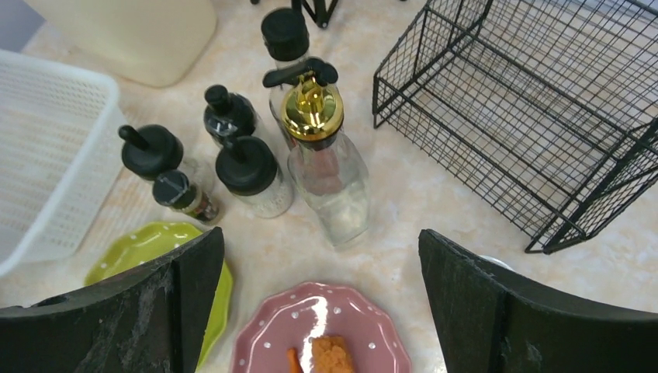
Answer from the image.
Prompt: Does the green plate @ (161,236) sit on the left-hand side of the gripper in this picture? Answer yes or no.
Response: yes

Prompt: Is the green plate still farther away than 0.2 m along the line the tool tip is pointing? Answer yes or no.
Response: no

